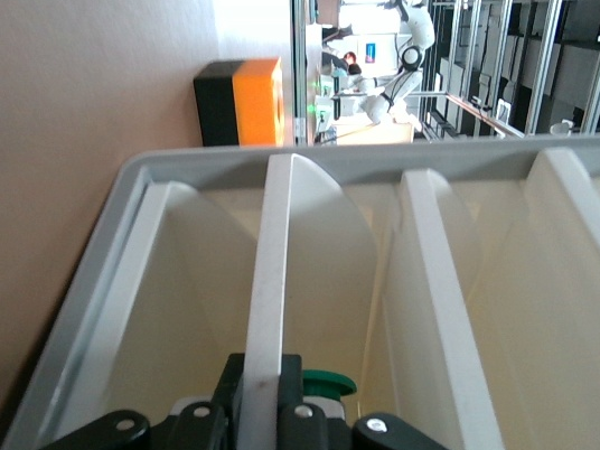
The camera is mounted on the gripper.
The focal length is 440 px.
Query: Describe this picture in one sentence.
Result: A black gripper grasps a pale divider inside a grey-rimmed bin, with a green round object behind it and a white robot arm in the background.
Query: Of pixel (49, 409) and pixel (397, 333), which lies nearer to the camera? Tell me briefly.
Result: Going with pixel (49, 409).
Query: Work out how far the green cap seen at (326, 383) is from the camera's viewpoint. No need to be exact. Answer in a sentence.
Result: The green cap seen at (326, 383) sits about 20 centimeters away.
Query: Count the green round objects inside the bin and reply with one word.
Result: One
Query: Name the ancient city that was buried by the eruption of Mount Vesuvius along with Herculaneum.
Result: Pompeii
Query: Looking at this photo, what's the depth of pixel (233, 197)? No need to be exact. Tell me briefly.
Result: 24 centimeters.
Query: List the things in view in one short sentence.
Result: There is a bin with pale dividers, a black gripper, a green round object, an orange and black block, a white robot arm and metal framing.
